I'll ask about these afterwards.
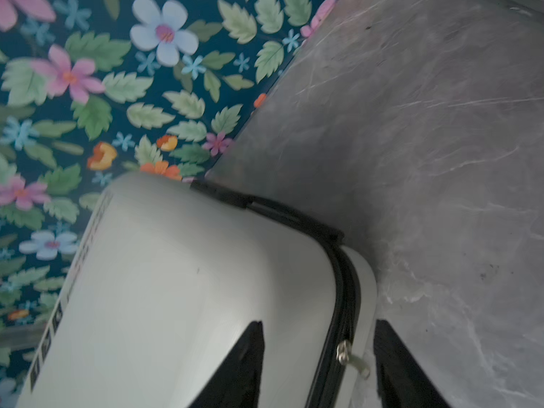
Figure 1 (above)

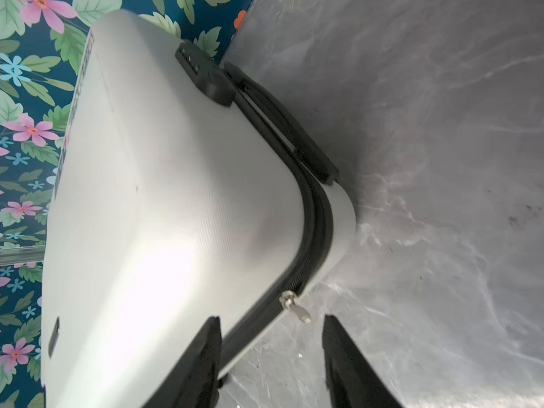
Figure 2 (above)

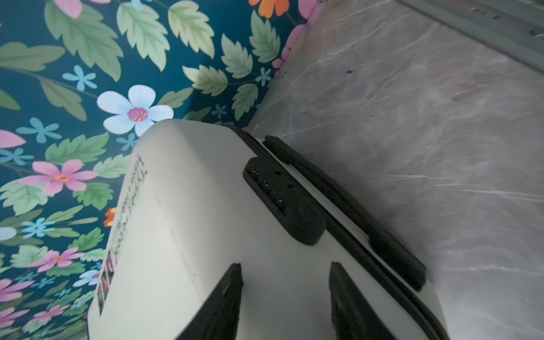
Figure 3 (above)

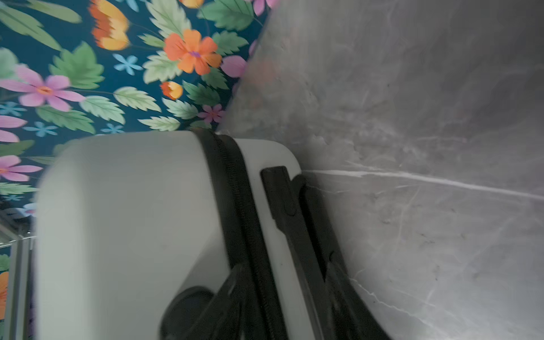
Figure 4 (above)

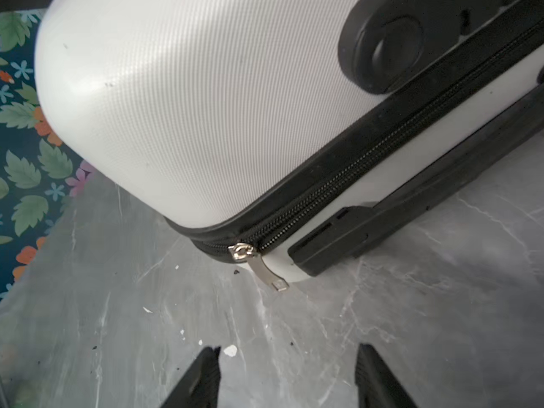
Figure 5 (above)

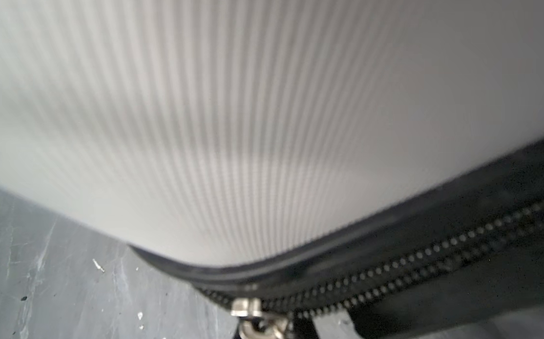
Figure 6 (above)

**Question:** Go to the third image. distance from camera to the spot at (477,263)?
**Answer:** around 18.5 cm

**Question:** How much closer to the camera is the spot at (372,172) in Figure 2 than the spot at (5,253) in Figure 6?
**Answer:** 8.7 cm

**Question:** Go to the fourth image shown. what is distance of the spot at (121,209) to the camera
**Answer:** around 10.5 cm

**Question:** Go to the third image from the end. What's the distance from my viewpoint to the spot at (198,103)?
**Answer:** around 38.3 cm

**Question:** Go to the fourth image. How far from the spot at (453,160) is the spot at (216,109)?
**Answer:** around 40.2 cm

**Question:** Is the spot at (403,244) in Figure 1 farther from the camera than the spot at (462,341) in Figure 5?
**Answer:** yes

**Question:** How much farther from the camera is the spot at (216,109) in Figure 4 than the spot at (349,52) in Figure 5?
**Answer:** 31.8 cm

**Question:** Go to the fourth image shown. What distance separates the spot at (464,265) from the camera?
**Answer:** around 13.3 cm

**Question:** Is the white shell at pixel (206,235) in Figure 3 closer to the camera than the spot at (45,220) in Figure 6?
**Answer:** yes

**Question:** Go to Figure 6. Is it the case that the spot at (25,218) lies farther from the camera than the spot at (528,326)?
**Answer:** yes

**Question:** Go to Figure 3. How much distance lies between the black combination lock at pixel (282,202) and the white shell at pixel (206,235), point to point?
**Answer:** around 5.0 cm

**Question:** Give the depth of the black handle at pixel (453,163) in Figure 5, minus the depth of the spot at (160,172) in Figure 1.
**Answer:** -41.8 cm

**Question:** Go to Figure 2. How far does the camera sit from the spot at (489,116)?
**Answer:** around 17.8 cm

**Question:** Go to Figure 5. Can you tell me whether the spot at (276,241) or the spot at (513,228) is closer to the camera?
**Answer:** the spot at (276,241)

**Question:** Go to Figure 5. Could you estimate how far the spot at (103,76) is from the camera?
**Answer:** around 9.4 cm

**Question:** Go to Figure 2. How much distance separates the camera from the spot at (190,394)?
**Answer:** around 6.4 cm

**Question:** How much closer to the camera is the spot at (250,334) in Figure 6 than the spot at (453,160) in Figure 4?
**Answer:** 4.8 cm

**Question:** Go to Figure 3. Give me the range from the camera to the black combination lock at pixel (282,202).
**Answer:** around 12.9 cm

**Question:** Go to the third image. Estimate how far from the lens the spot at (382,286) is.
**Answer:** around 12.5 cm

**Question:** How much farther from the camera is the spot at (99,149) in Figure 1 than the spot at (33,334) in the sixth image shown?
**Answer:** 22.9 cm

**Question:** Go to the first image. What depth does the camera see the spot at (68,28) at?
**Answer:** around 35.9 cm

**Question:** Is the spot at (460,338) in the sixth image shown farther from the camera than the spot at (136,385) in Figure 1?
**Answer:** no

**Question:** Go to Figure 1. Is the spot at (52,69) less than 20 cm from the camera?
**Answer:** no

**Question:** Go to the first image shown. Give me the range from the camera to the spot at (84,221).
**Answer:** around 59.4 cm

